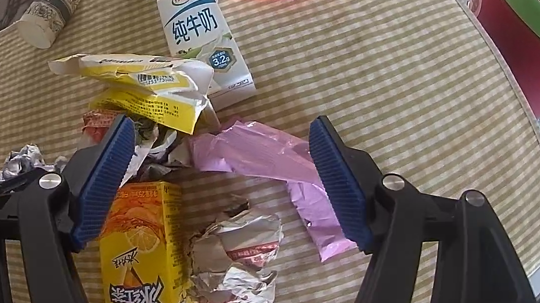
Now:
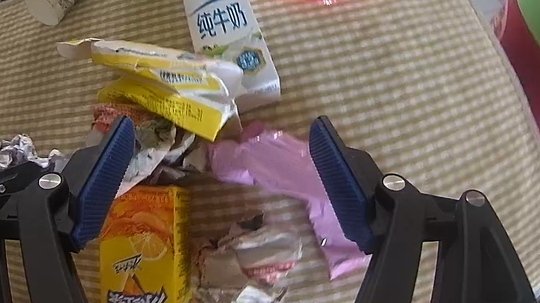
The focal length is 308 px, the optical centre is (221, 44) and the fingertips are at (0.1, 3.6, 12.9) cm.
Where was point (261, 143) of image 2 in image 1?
[234, 132]
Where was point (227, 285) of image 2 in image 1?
[214, 269]
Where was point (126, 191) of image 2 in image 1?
[119, 189]
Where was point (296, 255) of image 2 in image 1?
[277, 235]
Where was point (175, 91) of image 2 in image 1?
[152, 92]
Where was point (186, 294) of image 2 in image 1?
[183, 284]
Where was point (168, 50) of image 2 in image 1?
[144, 56]
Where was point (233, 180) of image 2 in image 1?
[213, 170]
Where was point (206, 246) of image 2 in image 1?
[196, 235]
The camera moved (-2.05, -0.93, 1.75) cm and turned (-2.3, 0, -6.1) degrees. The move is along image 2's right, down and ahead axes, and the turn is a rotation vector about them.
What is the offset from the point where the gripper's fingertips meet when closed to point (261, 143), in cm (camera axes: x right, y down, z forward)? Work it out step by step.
Match in image 1: (234, 132)
Lens distortion: small
With the camera's turn undone = (234, 132) rotated by (2.3, 0, 6.1) degrees = (225, 120)
Shift in x = 225 - 261 = -36 px
Pixels from centre = 225 - 221 = 4 px
Depth = (focal length * move right - pixels from centre * move ahead) / shift = (308 * (-2.05) - 4 * 1.75) / (-36) = (-631.4 - 7) / (-36) = -638.4 / (-36) = 17.7 cm
Right of the camera: about 2.4 cm
Down from the camera: about 6.0 cm
Offset = (right, down, depth) - fingertips = (2.4, 6.0, 17.7) - (0.1, 3.6, 12.9) = (2.3, 2.4, 4.8) cm
Between the fingers? no
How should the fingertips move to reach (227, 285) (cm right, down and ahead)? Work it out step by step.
Match in image 1: (214, 269)
Lens distortion: too large to triangulate
Depth: about 12.8 cm
Right of the camera: about 0.3 cm
Down from the camera: about 13.0 cm
Offset = (right, down, depth) - fingertips = (0.3, 13.0, 12.8) - (0.1, 3.6, 12.9) = (0.2, 9.4, -0.1) cm
Between the fingers? no
